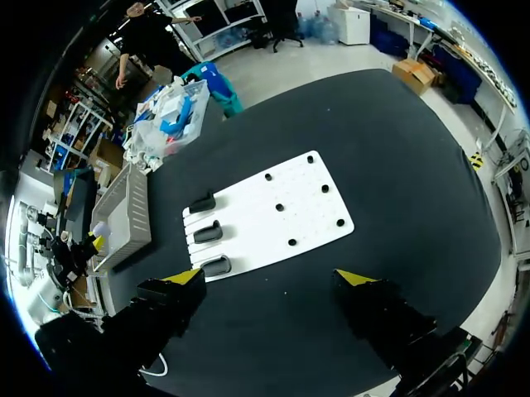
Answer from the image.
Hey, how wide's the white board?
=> 161 mm.
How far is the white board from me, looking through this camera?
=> 291 mm.
